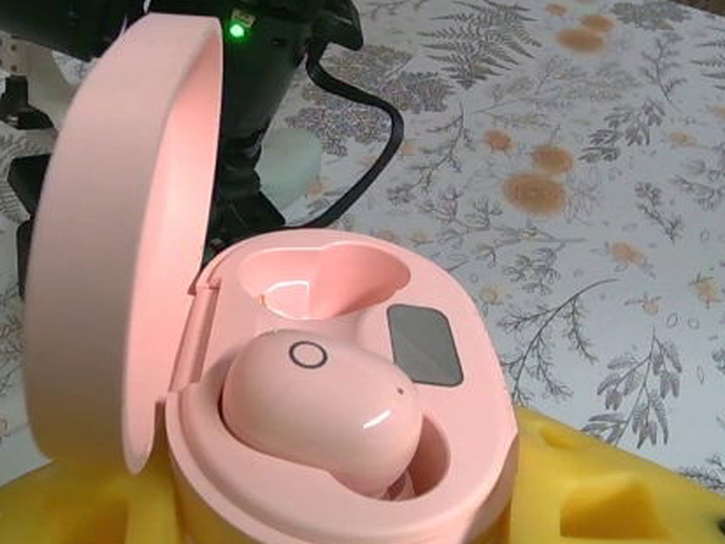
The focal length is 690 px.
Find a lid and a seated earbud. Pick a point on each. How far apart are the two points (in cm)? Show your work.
Lid: at (120, 225), depth ≈ 5.0 cm
Seated earbud: at (315, 400), depth ≈ 6.7 cm
Difference across the image ≈ 2.3 cm
Depth difference = 6.7 - 5.0 = 1.7 cm
Straight-line distance = √(difference across the image² + depth difference²) = √(2.3² + 1.7²) = 2.9 cm
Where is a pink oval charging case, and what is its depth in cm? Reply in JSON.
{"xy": [136, 127], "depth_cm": 5.6}
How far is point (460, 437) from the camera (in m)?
0.072
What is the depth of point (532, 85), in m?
0.535
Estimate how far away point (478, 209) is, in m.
0.428
